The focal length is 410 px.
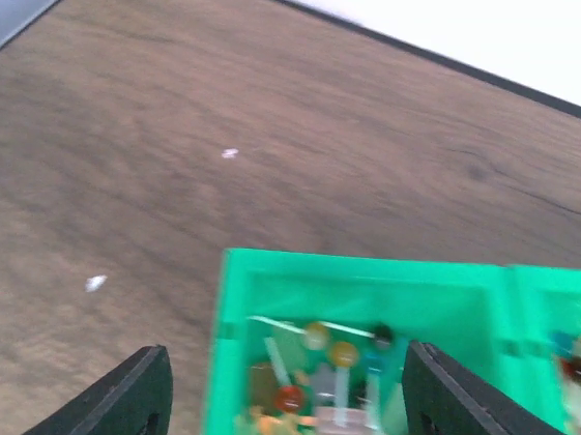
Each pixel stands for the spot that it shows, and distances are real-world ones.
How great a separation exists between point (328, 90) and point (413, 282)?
0.201 m

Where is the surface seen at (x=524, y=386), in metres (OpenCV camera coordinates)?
(0.090, 0.065, 0.155)

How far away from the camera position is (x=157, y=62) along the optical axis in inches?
13.02

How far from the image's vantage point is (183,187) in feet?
0.907

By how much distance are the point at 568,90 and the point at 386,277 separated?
292 millimetres

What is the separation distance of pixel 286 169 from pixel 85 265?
145 mm

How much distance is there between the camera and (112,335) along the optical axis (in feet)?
0.752

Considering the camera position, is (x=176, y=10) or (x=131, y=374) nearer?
(x=131, y=374)

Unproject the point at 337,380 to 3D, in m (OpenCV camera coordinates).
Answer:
(0.025, 0.087, 0.216)

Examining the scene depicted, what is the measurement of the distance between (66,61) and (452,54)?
1.084ft

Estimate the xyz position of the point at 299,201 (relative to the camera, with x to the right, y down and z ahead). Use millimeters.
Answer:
(6, -11, 277)

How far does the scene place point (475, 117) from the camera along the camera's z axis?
1.048 feet

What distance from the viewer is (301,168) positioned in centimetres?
28.9

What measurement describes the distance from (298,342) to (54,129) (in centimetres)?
23.3

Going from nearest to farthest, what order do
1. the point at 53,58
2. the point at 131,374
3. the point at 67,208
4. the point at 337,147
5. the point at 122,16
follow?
the point at 131,374 < the point at 67,208 < the point at 337,147 < the point at 53,58 < the point at 122,16

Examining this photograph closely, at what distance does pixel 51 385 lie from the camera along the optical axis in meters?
0.215

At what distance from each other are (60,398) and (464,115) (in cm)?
33.3

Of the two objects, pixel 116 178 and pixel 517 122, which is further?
pixel 517 122

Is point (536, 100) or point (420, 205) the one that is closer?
point (420, 205)

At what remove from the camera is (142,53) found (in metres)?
0.335

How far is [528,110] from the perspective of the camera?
327 mm

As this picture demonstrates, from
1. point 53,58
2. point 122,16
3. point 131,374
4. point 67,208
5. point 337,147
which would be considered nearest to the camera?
point 131,374

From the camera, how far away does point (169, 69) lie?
0.328 metres
